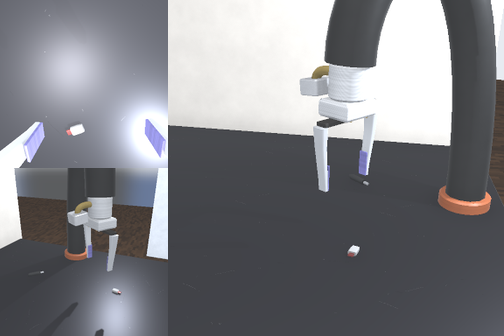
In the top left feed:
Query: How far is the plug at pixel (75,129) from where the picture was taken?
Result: 21.7 cm.
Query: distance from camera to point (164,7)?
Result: It's 18.4 cm away.
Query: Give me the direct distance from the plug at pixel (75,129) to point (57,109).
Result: Best guess: 3.7 cm.
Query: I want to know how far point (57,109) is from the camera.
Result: Point (57,109) sits about 22.0 cm away.
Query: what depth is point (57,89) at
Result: 21.4 cm or so.
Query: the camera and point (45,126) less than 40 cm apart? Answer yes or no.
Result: yes
